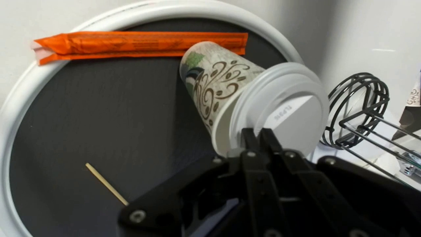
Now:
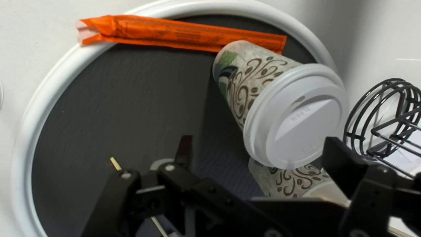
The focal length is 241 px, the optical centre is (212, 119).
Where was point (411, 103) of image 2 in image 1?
[378, 95]
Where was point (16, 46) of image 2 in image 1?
out of view
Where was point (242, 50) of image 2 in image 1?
[208, 52]
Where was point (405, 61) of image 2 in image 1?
[372, 56]
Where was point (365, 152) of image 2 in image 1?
[334, 142]
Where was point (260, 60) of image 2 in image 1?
[224, 63]
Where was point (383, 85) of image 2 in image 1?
[351, 79]
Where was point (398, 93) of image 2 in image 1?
[365, 87]
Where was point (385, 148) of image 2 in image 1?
[353, 138]
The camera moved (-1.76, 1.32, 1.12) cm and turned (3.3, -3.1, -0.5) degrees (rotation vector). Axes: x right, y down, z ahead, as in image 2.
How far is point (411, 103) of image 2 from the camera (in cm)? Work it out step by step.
Match in image 1: (378, 95)
Lens distortion: small
Without the rotation = (378, 95) rotated by (-3.3, 3.1, 0.5) degrees = (397, 110)
Parallax in x = 397 − 411 = -14 px
Pixels from centre = 397 − 212 = 185 px
Depth = (focal length × move right − pixels from centre × move ahead) ÷ parallax = (241 × (-1.76) − 185 × 1.12) ÷ (-14) = (-424.16 − 207.2) ÷ (-14) = -631.36 ÷ (-14) = 45.1 cm
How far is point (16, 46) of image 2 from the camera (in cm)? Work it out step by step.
Match in image 1: out of view, so can't triangulate
Depth by eye ≈ 21.7 cm
